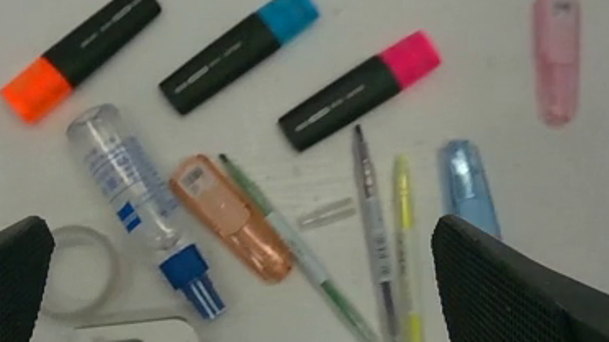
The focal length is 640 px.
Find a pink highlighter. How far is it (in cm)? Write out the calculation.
Position in the image: (559, 12)
Opposite edges: (534, 60), (578, 60)
Span in the image = 578 − 534 = 44 px
Real span ≈ 2.6 cm
Depth = focal length × real span / span in the image = 640 × 2.6 / 44 = 37.8 cm
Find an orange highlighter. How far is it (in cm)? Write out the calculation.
Position in the image: (202, 187)
Opposite edges: (180, 164), (284, 275)
Span in the image = √((284 − 180)² + (275 − 164)²) = 152 px
Real span ≈ 8.4 cm
Depth = focal length × real span / span in the image = 640 × 8.4 / 152 = 35.4 cm
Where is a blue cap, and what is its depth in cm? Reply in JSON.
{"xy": [288, 12], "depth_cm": 38.2}
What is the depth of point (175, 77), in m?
0.37
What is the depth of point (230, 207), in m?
0.35
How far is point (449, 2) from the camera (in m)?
0.41
